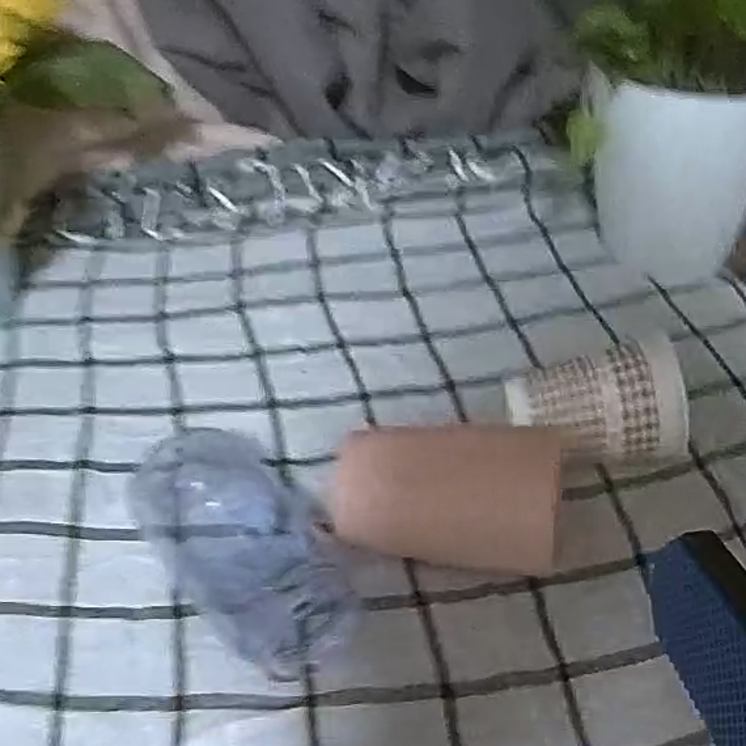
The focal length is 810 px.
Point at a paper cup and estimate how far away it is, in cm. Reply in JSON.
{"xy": [617, 405], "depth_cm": 39.7}
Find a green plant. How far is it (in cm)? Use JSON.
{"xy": [696, 21], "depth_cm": 46.9}
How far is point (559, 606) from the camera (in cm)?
35.9
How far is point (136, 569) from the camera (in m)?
0.403
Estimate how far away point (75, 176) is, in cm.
68.2
